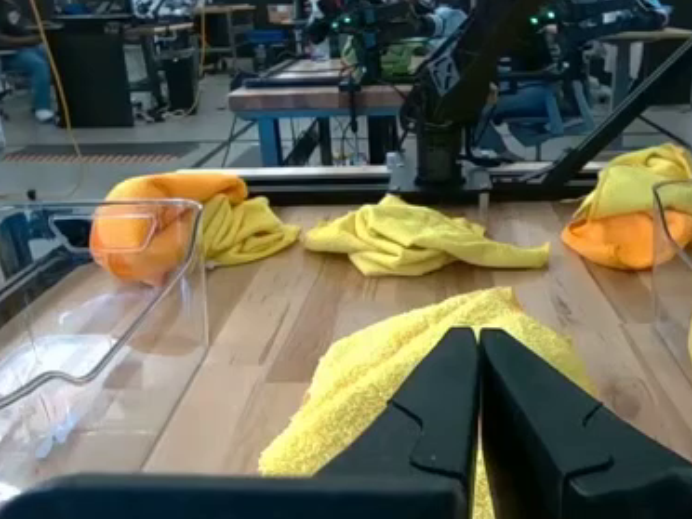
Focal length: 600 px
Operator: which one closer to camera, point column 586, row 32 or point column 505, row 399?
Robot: It looks like point column 505, row 399 is nearer.
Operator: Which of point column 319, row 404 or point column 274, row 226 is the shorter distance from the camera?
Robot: Point column 319, row 404, by the look of it.
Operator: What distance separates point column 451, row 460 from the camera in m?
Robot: Approximately 0.061 m.
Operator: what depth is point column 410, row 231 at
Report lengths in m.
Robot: 0.562 m.
